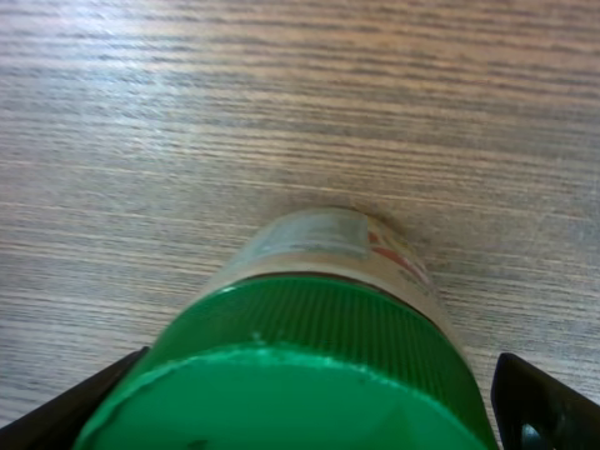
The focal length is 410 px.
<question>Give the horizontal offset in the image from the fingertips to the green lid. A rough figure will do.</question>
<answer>left: 3 millimeters</answer>
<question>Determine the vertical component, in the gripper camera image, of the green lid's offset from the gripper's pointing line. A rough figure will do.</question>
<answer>up: 32 millimeters</answer>
